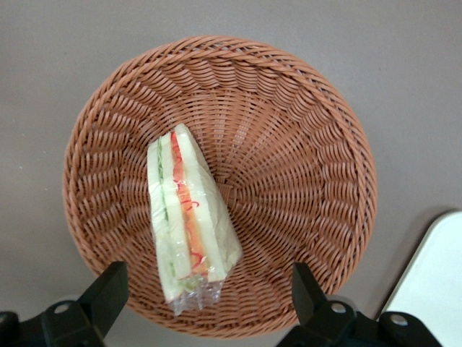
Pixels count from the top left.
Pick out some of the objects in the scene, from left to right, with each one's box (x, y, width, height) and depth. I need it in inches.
brown wicker basket: [64, 36, 312, 302]; 11.3 in
wrapped sandwich: [147, 124, 95, 191]; 8.1 in
white tray: [384, 212, 78, 135]; 12.8 in

